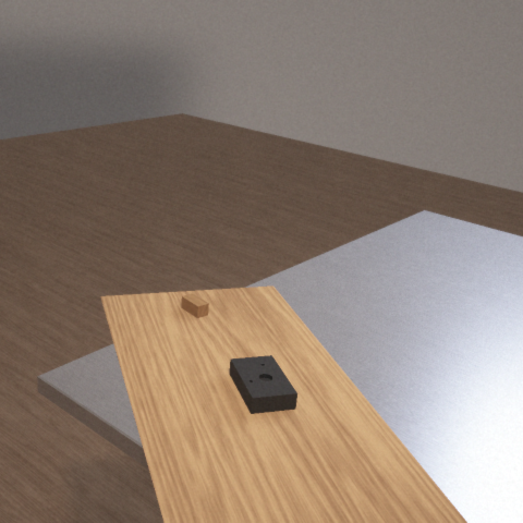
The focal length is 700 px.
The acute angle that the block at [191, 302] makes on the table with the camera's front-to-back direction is 44 deg.
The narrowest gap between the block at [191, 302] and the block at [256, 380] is 177 mm.
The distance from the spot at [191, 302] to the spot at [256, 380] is 258 mm.
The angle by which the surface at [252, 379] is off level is 0 deg.
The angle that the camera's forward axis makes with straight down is 68 deg.
